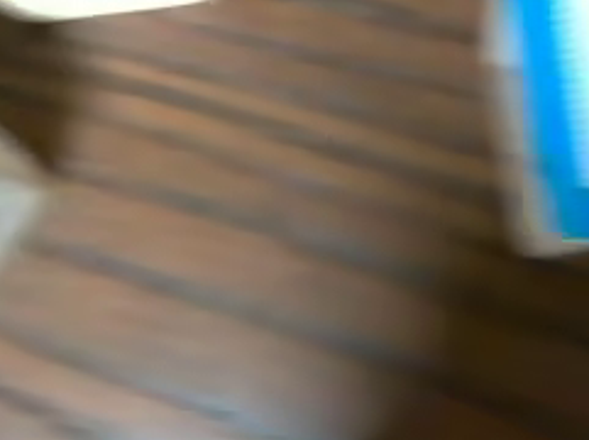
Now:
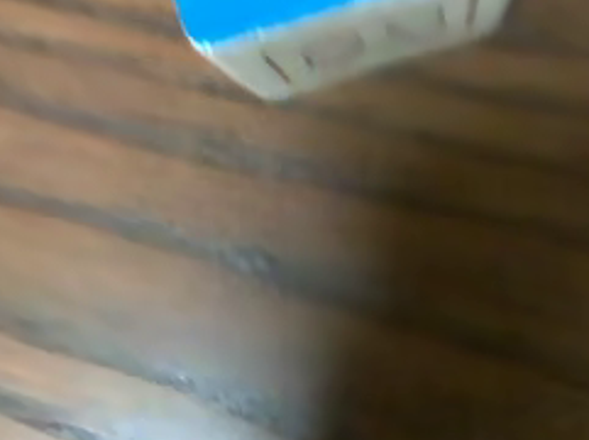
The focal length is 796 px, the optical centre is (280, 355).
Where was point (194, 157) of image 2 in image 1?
[457, 305]
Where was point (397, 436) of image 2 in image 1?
out of view
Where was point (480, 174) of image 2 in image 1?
out of view
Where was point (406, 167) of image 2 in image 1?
out of view
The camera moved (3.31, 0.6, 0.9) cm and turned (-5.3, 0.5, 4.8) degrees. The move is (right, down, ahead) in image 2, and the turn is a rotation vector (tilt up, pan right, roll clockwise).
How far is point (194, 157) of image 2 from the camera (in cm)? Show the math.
Same point in image 1: (457, 305)
Lens distortion: small
Without the rotation = (457, 305) rotated by (5.3, -0.5, -4.8) degrees = (444, 216)
Shift in x = 444 - 194 = 250 px
Pixels from centre = 444 - 280 = 164 px
Depth = (focal length * move right - pixels from centre * move ahead) / shift = (796 * 3.31 - 164 * 0.9) / 250 = (2634.76 - 147.6) / 250 = 2487.16 / 250 = 9.9 cm
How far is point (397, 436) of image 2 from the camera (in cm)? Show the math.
Same point in image 1: out of view, so can't triangulate
Estimated depth ~ 10.0 cm
